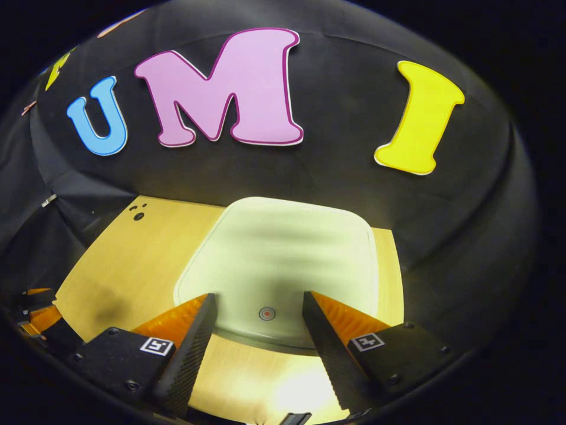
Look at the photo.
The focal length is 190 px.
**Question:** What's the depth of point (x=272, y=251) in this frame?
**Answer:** That's 7.9in.

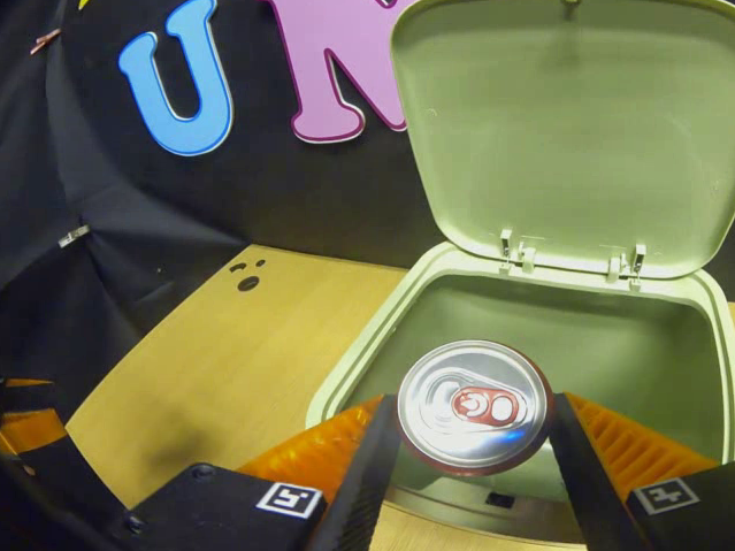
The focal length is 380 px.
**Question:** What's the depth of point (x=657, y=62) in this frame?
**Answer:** That's 3.7in.

